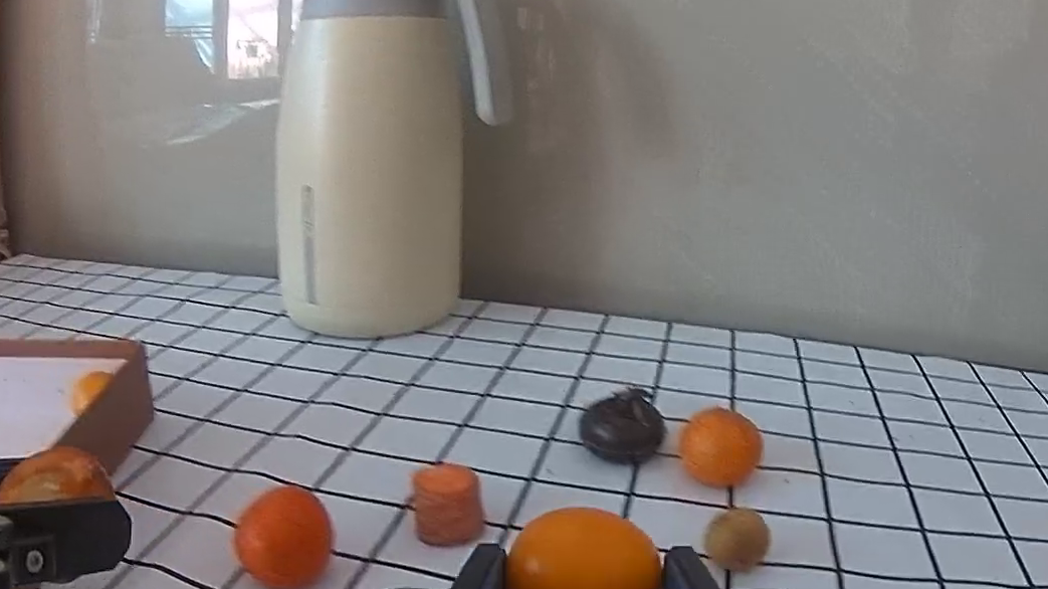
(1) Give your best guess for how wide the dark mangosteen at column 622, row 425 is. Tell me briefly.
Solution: Best guess: 4.1 centimeters.
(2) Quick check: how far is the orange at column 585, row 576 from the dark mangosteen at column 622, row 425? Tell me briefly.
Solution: Around 23.6 centimeters, point to point.
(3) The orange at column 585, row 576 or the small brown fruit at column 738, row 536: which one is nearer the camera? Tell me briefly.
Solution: The orange.
